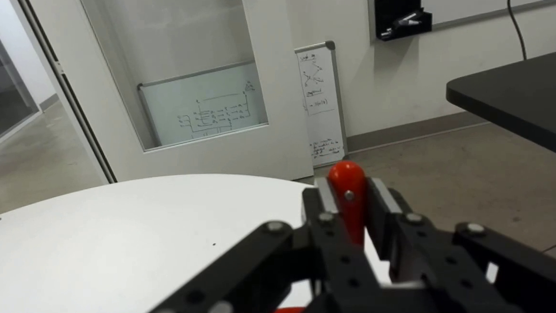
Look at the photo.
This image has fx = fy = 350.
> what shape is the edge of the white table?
curved, like a round table
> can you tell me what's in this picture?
a black gripper is holding a red object over a white table, with a door, whiteboards and a dark tabletop in the background.
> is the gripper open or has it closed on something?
closed on something red
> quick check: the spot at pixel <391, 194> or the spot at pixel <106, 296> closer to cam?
the spot at pixel <391, 194>
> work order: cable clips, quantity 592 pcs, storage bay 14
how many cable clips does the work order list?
it lists 592 pcs of cable clips.
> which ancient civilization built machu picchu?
the inca
